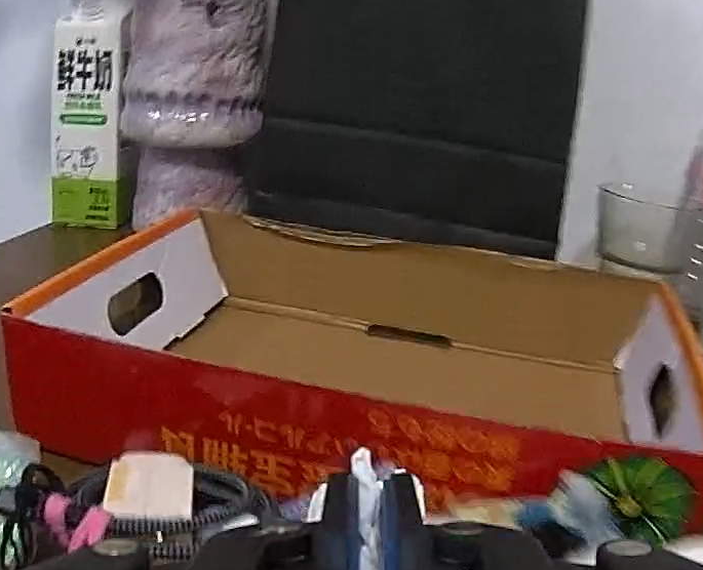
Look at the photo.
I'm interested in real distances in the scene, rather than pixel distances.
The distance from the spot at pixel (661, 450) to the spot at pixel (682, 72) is 44 centimeters.
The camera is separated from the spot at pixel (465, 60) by 55 centimeters.
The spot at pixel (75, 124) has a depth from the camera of 67 centimeters.
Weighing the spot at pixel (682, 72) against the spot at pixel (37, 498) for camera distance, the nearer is the spot at pixel (37, 498).
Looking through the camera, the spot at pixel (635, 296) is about 47 centimeters away.
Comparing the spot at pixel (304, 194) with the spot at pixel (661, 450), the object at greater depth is the spot at pixel (304, 194).
